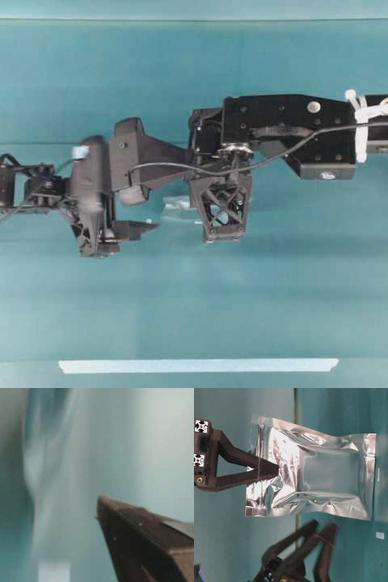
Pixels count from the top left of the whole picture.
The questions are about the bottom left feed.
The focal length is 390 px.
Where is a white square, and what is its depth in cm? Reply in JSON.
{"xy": [54, 580], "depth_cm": 22.2}
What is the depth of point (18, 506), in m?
0.241
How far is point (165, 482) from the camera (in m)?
0.248
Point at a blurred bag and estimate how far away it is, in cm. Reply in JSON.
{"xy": [51, 432], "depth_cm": 26.3}
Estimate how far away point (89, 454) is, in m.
0.256
